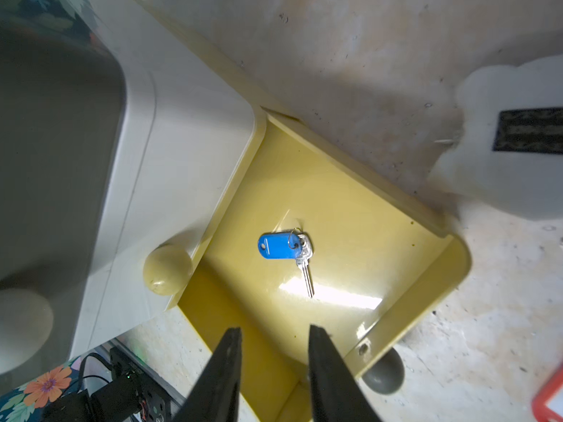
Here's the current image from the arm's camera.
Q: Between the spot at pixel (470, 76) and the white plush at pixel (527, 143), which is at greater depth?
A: The spot at pixel (470, 76).
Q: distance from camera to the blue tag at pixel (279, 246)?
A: About 0.228m.
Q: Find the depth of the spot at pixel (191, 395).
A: About 0.062m.
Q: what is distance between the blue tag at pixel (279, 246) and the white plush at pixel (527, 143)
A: About 0.170m.
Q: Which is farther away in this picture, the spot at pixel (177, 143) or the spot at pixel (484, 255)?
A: The spot at pixel (484, 255).
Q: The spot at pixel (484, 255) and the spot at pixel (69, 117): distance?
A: About 0.214m.
